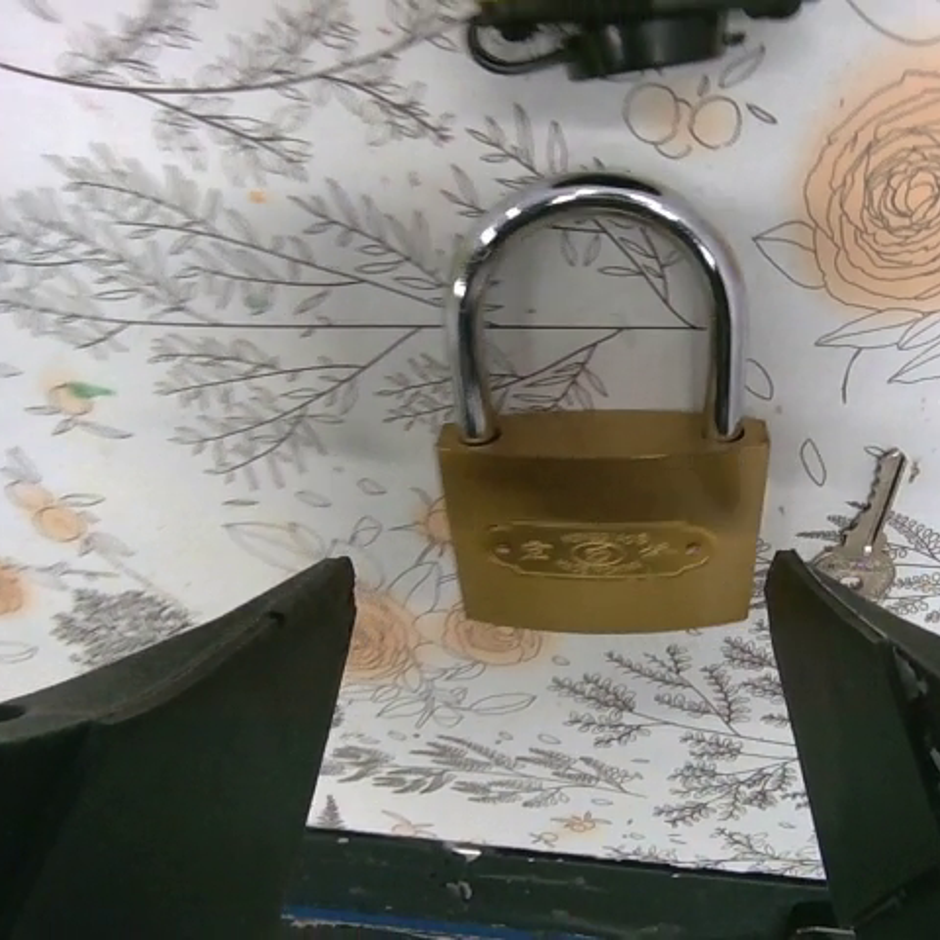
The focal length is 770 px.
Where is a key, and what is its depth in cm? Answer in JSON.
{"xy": [862, 563], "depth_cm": 18.0}
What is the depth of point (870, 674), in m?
0.101
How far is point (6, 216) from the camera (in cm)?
14.6
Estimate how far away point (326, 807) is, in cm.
26.8
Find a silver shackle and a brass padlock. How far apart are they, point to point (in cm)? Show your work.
Silver shackle: at (604, 194), depth ~ 13.1 cm
Brass padlock: at (596, 519), depth ~ 15.9 cm
Gap across the image ~ 5.7 cm
Depth gap = 15.9 - 13.1 = 2.8 cm
Total distance = sqrt(gap across the image**2 + depth gap**2) = sqrt(5.7**2 + 2.8**2) = 6.4 cm
